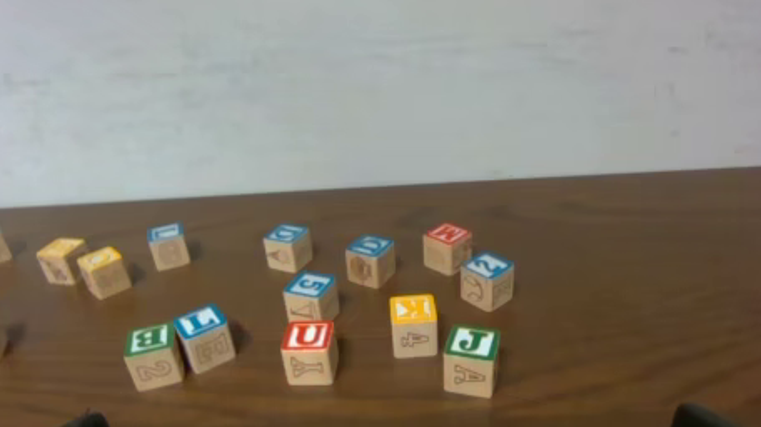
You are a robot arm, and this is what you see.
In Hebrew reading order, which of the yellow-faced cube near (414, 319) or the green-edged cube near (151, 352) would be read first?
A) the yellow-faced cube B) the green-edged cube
A) the yellow-faced cube
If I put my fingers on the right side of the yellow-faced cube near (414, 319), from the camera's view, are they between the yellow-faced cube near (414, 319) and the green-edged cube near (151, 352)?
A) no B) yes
A) no
